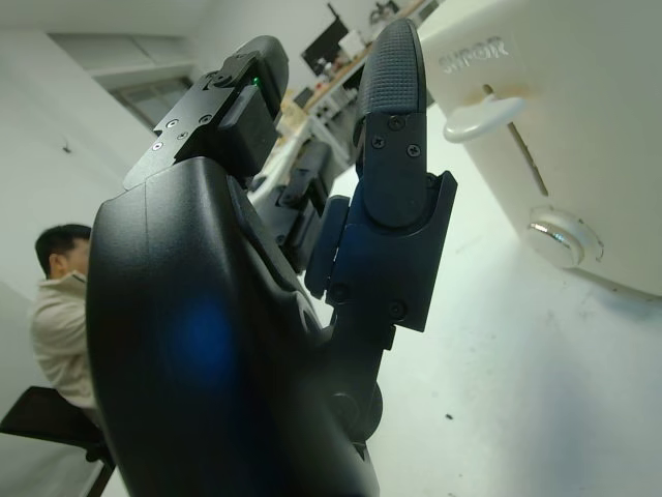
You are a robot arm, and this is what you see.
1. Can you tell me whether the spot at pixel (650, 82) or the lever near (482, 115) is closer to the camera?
the spot at pixel (650, 82)
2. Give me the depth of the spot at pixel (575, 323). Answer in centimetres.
15.7 cm
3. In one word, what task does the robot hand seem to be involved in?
Toasting
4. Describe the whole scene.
A black robotic hand fills the middle of the view, close to a cream-coloured appliance with a lever and a dial on a white surface. A person with dark hair and a light top sits at the left. Behind them is a white room with a cluttered table in the background.
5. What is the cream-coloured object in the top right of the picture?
A toaster
